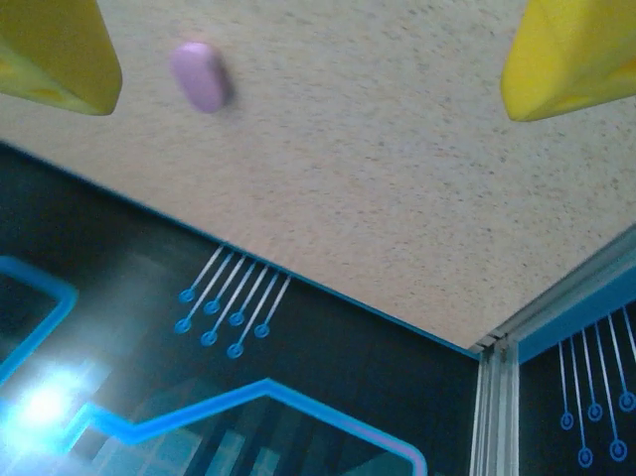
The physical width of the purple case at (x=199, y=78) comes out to 1.8 inches.
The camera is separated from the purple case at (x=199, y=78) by 13.5 inches.
